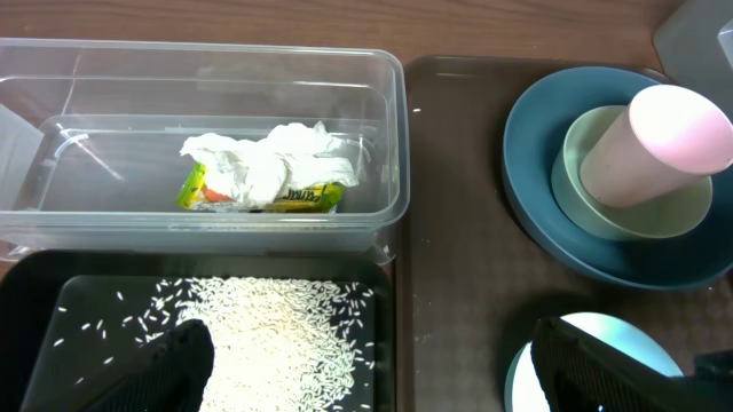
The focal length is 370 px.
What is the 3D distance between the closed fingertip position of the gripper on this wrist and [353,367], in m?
0.199

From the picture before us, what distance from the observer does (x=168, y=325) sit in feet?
0.920

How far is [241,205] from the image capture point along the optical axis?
292 mm

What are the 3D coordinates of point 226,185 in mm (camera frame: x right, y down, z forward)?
(-106, -15, 275)

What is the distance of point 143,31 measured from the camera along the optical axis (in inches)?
15.67

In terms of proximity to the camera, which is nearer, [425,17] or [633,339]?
[633,339]

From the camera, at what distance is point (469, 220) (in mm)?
326

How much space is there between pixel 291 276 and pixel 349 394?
0.320 feet

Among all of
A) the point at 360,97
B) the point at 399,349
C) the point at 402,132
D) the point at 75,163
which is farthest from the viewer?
the point at 75,163

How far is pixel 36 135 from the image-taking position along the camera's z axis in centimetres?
31.2

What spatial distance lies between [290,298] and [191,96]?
18.8 cm

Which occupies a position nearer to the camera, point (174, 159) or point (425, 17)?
point (174, 159)

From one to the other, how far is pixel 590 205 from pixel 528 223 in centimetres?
4.9

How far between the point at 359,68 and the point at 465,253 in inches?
6.77

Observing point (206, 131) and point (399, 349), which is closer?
point (399, 349)

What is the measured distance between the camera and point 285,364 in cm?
27.3

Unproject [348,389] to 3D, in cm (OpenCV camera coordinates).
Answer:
(-1.5, 13.3, 26.9)

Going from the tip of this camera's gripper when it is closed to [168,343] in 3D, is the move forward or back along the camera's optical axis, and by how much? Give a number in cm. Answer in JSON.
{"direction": "back", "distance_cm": 1.8}

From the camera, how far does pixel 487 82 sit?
38.8 centimetres

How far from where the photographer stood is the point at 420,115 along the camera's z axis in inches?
14.45

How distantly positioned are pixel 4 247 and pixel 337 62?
29.3 cm

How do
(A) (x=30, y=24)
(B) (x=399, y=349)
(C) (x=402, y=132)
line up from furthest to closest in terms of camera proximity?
1. (A) (x=30, y=24)
2. (B) (x=399, y=349)
3. (C) (x=402, y=132)

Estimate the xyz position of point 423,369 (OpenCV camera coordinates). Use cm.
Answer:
(4.0, 12.1, 27.6)

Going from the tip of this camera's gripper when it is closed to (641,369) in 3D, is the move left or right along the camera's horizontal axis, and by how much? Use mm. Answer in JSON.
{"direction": "right", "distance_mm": 49}

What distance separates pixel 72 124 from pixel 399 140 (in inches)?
11.98

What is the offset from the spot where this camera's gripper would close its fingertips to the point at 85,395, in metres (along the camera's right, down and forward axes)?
(-0.044, -0.004, -0.037)

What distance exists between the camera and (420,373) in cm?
27.5
